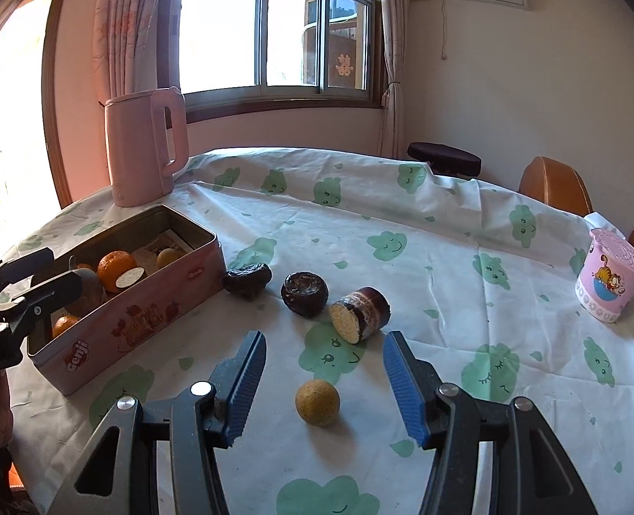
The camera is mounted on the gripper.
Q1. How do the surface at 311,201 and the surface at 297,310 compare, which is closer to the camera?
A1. The surface at 297,310 is closer.

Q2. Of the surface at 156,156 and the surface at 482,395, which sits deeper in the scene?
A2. Looks like the surface at 156,156.

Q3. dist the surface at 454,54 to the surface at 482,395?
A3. Roughly 2616 mm in a straight line.

